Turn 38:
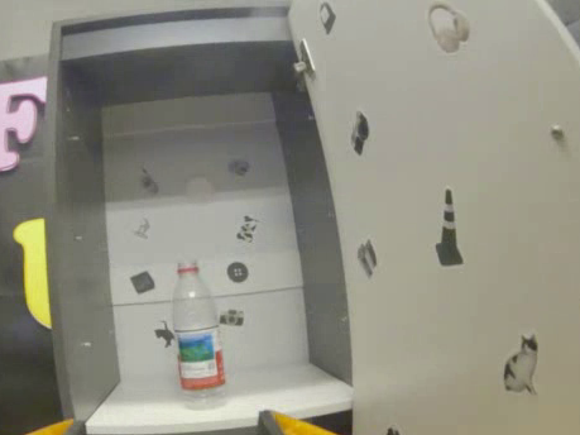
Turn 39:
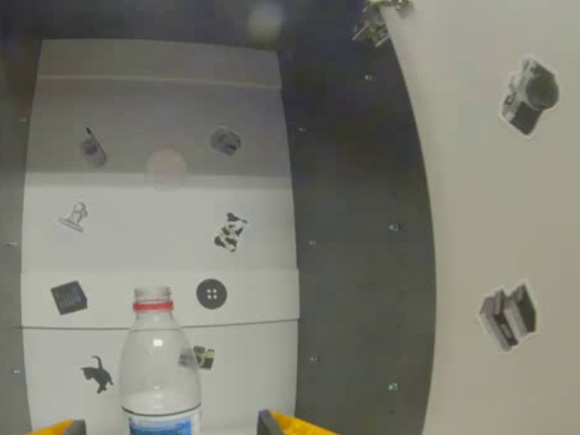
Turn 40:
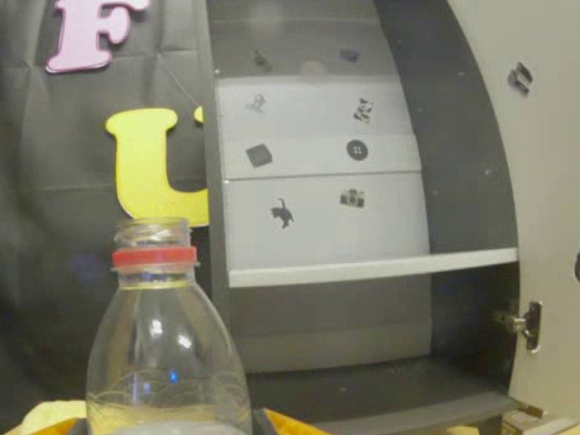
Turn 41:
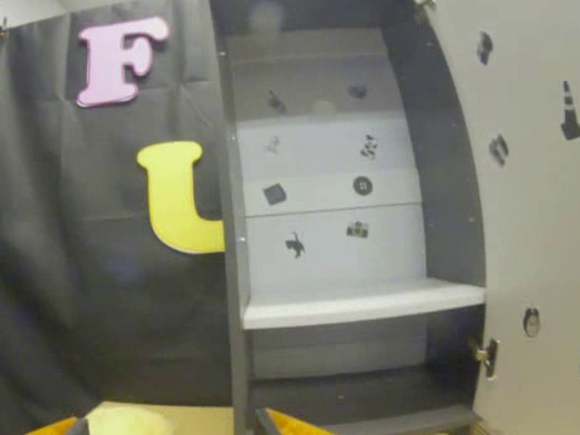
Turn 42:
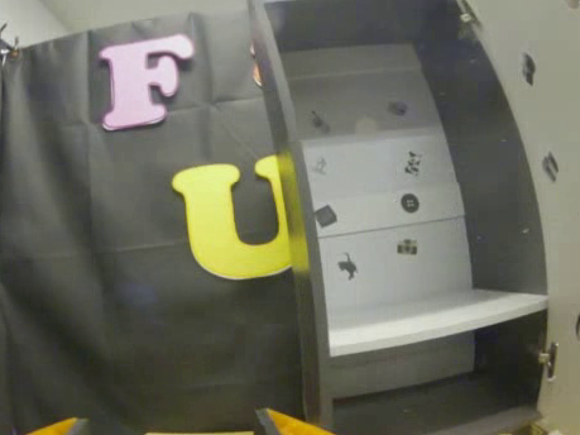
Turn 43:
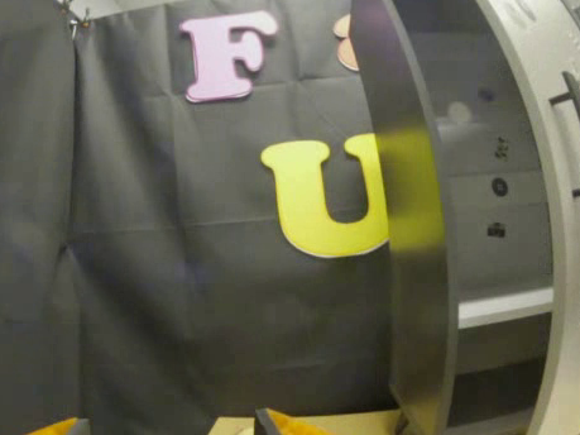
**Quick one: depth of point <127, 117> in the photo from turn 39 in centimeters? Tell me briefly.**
Around 50.1 cm.

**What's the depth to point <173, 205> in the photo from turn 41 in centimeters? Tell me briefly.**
95.9 cm or so.

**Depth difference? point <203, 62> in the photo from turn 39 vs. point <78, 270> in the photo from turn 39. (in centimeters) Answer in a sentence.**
It's 12.5 cm farther away.

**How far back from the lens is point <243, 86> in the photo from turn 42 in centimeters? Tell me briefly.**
108.0 cm from the camera.

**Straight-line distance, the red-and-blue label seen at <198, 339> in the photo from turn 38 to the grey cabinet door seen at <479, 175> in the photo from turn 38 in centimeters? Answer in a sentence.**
The distance is about 40.8 cm.

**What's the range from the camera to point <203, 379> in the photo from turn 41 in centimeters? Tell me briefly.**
Estimated at 94.5 cm.

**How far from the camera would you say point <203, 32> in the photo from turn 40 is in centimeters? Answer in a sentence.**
Its depth is about 42.3 cm.

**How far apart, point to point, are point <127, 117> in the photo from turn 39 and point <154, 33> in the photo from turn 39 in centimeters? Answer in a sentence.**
That's roughly 15.4 cm.

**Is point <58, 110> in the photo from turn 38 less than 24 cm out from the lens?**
no

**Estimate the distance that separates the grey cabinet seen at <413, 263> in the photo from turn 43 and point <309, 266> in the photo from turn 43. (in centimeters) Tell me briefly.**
About 34.1 cm, straight-line.

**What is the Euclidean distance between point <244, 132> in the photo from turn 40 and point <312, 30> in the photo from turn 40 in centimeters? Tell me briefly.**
roughly 30.9 cm

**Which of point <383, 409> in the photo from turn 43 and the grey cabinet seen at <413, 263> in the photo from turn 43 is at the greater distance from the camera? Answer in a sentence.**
Point <383, 409> in the photo from turn 43 is further away.

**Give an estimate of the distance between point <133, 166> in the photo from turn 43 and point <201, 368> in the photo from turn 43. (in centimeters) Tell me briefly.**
About 62.4 cm apart.

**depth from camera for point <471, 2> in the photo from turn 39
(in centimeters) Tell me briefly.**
Roughly 23.5 cm.

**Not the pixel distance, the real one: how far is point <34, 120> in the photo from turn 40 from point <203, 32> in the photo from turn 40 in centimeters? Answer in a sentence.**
I'd say 65.7 cm.

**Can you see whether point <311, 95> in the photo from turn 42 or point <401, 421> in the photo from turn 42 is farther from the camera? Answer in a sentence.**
Point <311, 95> in the photo from turn 42 is the farther one.

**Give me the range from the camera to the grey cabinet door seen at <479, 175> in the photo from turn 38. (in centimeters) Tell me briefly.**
24.8 cm or so.

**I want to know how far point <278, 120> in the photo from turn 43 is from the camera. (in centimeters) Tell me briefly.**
102.9 cm, roughly.

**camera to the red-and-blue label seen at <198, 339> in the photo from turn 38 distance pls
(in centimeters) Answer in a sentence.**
I'd estimate 49.7 cm.

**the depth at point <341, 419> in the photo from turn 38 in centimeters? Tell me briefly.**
Maybe 53.4 cm.

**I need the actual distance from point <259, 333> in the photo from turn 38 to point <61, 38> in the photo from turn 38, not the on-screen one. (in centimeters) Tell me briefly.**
About 67.9 cm, straight-line.

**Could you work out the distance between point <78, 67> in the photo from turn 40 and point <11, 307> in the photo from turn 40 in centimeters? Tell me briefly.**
Roughly 71.6 cm in a straight line.

